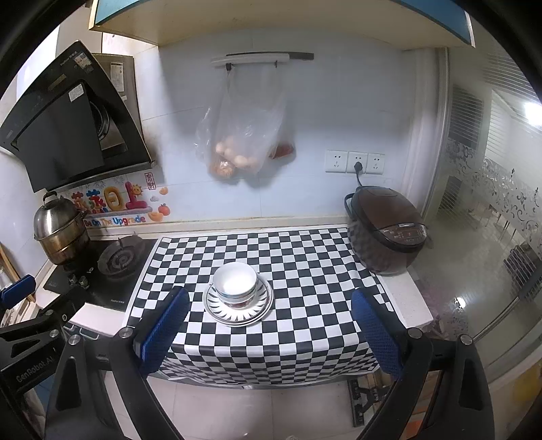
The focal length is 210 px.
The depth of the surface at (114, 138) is 55.8 centimeters.
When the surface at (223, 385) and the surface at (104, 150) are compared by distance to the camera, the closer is the surface at (104, 150).
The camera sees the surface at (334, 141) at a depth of 73.9 centimeters.
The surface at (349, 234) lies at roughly 77.6 centimeters from the camera.
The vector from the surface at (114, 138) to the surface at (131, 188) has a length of 30.0 centimeters.
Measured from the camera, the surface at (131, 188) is 81.0 centimeters away.
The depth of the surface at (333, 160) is 78.7 centimeters.
